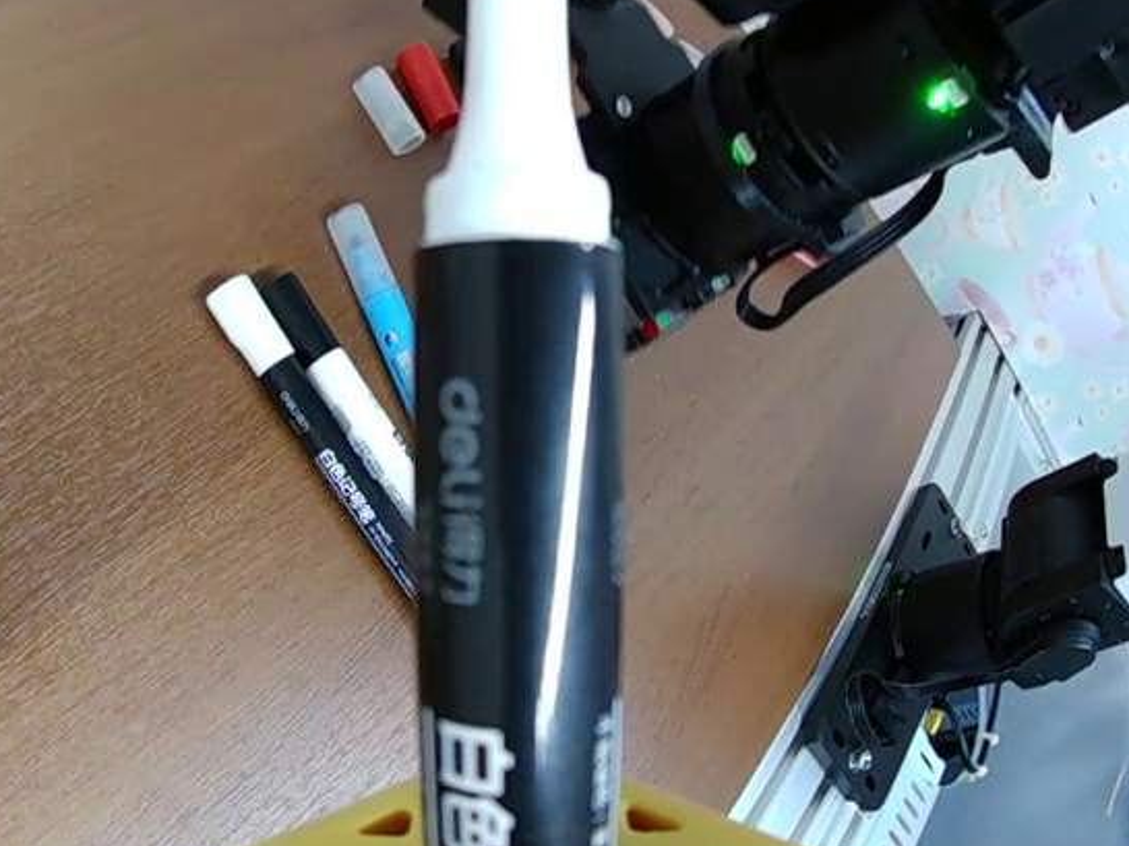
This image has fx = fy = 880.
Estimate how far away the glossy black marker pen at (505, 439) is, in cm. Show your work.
Real size ≈ 1.3 cm
Opposite edges: (418, 439), (621, 441)
Size in pixels = √((621 - 418)² + (441 - 439)²) = 203 px
Depth = focal length × real size / size in pixels = 880 × 1.3 / 203 = 5.6 cm
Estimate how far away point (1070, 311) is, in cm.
56.6
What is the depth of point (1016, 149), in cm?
18.0
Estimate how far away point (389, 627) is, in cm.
27.1
